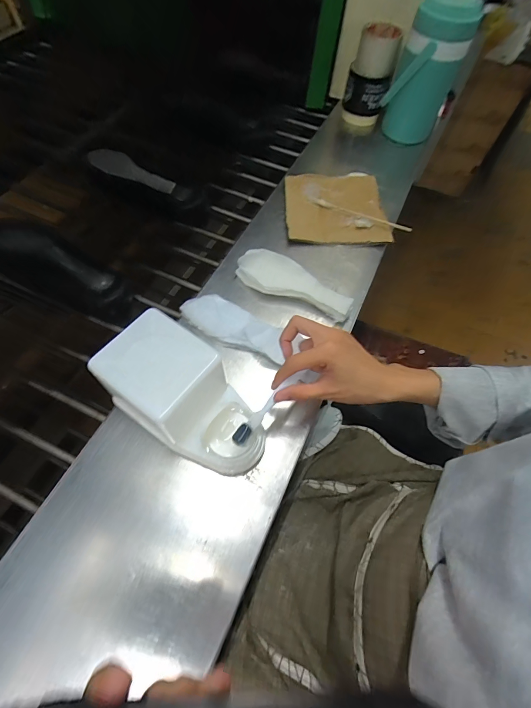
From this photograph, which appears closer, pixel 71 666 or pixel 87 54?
pixel 71 666

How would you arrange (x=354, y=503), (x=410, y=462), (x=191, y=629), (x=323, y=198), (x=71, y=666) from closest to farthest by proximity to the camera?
(x=71, y=666) → (x=191, y=629) → (x=354, y=503) → (x=410, y=462) → (x=323, y=198)

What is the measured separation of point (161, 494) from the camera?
1.465ft

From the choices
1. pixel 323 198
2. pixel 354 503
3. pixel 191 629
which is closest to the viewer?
pixel 191 629

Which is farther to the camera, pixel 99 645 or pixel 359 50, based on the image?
pixel 359 50

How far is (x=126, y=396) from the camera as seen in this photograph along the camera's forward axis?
1.113ft

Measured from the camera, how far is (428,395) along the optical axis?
0.37 meters

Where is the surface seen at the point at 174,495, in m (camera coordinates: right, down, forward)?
(-0.122, 0.189, 0.452)

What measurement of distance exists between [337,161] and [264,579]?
0.90m

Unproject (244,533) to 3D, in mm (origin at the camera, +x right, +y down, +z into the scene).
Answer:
(-28, 241, 456)

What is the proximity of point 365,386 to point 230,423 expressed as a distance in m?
0.16

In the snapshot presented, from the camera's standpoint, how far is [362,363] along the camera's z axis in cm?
36.4

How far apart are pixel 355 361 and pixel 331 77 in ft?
2.68

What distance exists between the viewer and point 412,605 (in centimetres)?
32.6

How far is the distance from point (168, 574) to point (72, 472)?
0.17 metres

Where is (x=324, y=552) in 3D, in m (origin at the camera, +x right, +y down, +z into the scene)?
(0.081, 0.270, 0.462)

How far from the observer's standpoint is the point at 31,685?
30.3cm

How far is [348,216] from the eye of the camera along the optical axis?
62.3 cm

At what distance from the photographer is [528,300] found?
1622 millimetres

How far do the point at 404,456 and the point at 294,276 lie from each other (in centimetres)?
33.0

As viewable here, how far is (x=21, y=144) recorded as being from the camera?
77.4cm

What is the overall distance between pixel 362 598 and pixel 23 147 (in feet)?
3.51

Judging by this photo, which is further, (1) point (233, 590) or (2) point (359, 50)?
(2) point (359, 50)
